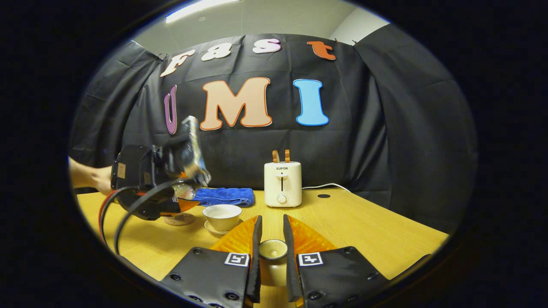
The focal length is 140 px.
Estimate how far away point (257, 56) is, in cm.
65.6
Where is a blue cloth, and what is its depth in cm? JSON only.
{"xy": [238, 197], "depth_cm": 47.3}
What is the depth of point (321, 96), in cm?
64.7
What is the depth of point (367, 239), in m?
0.180
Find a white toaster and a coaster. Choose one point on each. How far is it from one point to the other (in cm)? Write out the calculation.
White toaster: pixel (282, 172), depth ≈ 43.6 cm
Coaster: pixel (208, 226), depth ≈ 26.1 cm
Difference in the image plane ≈ 22.7 cm
Depth difference = 43.6 - 26.1 = 17.5 cm
Straight-line distance = √(difference in the image plane² + depth difference²) = √(22.7² + 17.5²) = 28.7 cm
